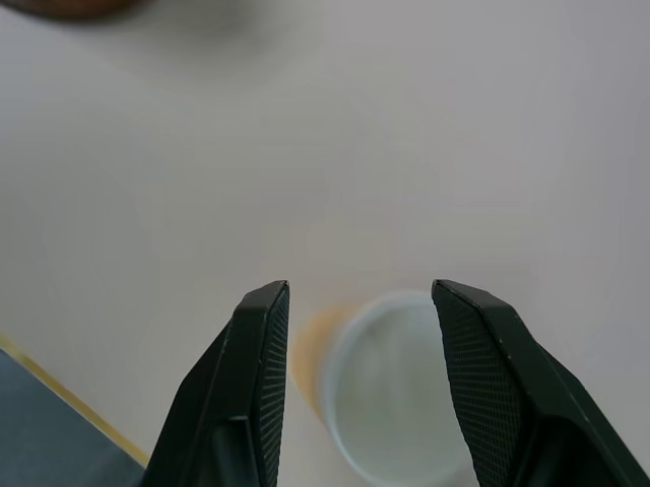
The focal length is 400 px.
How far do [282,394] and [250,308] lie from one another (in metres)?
0.02

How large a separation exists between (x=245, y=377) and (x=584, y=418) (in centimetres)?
5.2

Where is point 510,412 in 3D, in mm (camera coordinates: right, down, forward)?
(31, 27, 64)

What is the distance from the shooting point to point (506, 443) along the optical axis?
0.07 m

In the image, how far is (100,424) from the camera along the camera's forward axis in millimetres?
194

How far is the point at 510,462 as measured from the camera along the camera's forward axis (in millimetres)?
64

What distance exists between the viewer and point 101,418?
0.638ft

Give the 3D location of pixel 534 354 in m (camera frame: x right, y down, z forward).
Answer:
(0.036, 0.019, 0.067)

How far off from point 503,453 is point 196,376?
0.05 meters

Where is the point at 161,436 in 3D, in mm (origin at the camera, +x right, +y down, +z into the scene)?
(-24, 29, 60)

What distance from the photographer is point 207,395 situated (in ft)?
0.21

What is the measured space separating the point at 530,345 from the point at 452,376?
0.03 meters

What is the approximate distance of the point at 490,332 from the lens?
73 mm

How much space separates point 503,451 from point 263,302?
5.0 cm

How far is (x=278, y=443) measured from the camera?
0.08 meters

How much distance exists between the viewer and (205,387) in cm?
6.4

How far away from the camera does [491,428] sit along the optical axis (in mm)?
71
